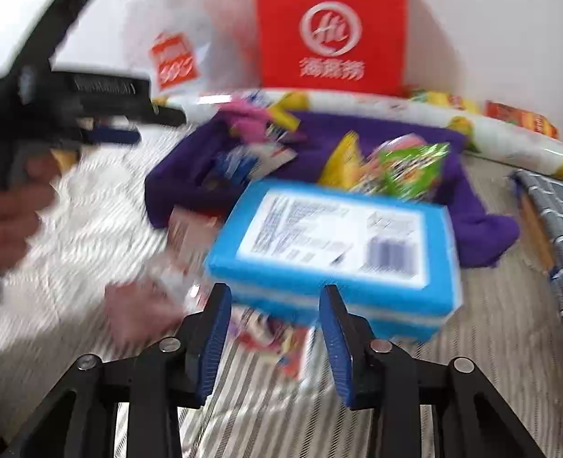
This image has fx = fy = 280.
**Question:** Depth estimate for the point at (415, 5), please. Give it in metres.
**Answer:** roughly 0.338 m

**Question:** Tell me the distance from the viewpoint to the point at (336, 164). Give it in metres.
**Answer:** roughly 0.261 m

**Question:** How far is the point at (428, 173) to the point at (292, 179), in metres?
**Answer:** roughly 0.148 m

**Question:** Along the viewing direction, how far away is the point at (241, 124), in metres?
**Answer:** roughly 0.324 m

**Question:** I want to know how far the point at (428, 93) is from the camera. Give it in metres.
**Answer:** roughly 0.397 m

**Question:** Range to the point at (292, 179), in metres?
**Answer:** roughly 0.312 m

